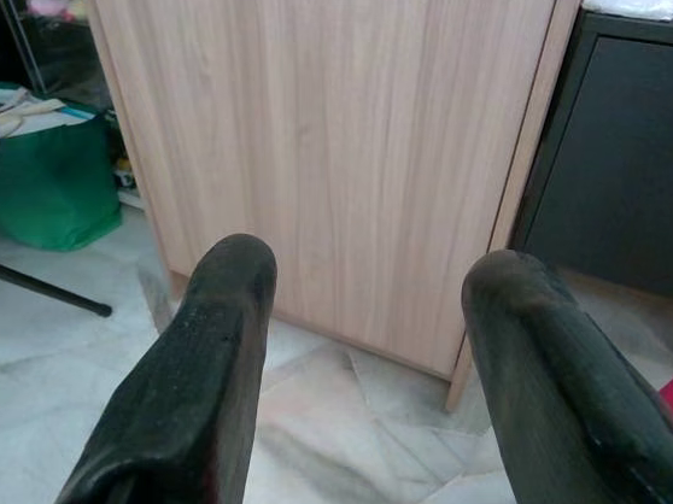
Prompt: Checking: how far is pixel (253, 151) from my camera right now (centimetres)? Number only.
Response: 63.3

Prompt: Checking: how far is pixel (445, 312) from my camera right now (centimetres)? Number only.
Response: 65.3

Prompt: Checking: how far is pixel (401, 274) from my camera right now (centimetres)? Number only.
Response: 64.7

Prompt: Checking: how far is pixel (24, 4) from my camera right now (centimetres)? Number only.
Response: 100.4

